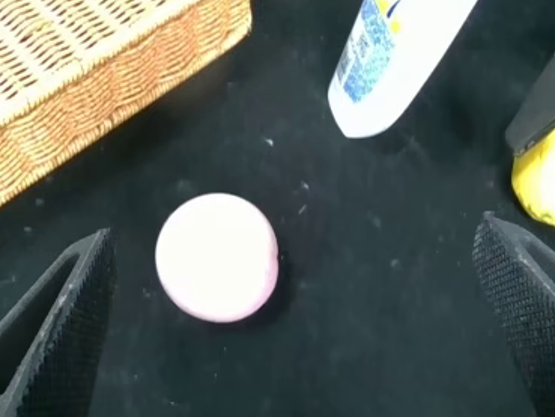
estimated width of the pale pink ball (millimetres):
64
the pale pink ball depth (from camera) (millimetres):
251
